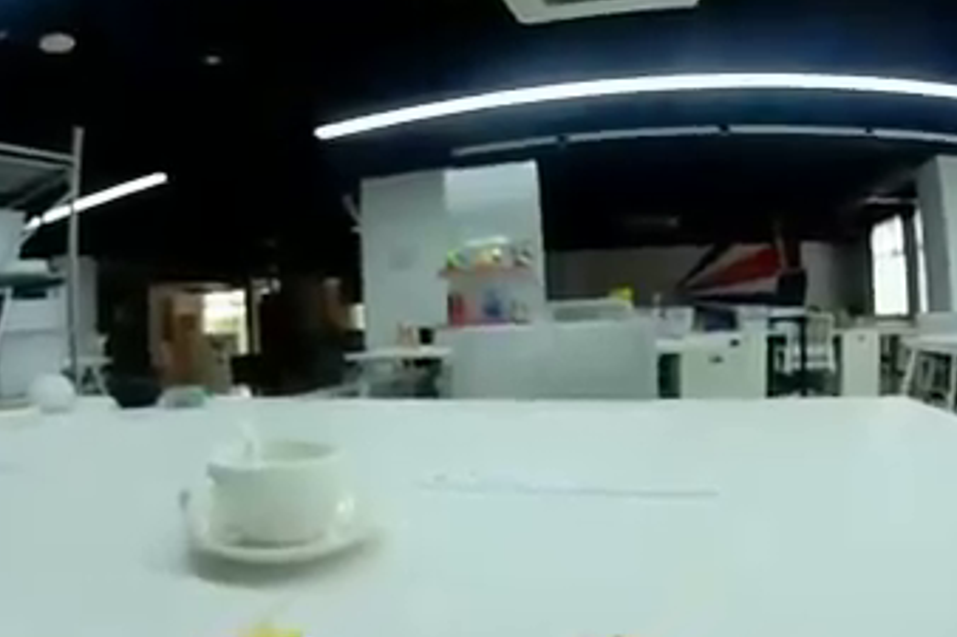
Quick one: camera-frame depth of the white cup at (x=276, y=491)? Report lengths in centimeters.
Depth: 36.5 centimeters.
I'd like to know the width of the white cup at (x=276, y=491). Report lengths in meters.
Roughly 0.087 meters.
